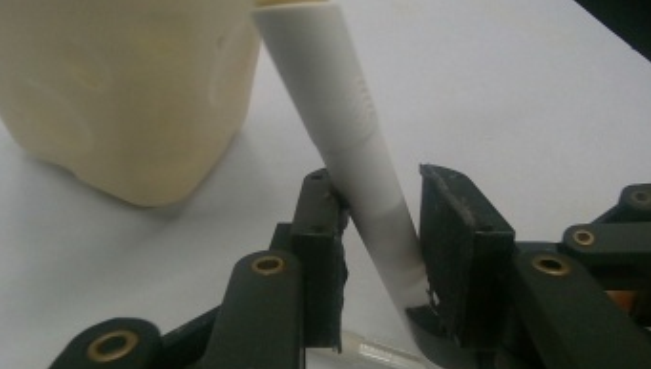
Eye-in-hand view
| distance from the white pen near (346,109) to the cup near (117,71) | 7.2 centimeters. |
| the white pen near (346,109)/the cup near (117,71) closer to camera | The white pen. |
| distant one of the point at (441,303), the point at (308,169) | The point at (308,169). |
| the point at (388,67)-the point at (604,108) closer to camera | The point at (388,67). |
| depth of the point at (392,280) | 10.1 centimeters. |
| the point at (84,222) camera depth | 17.2 centimeters. |
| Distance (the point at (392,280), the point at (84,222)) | 13.6 centimeters. |
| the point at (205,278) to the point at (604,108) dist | 35.1 centimeters. |
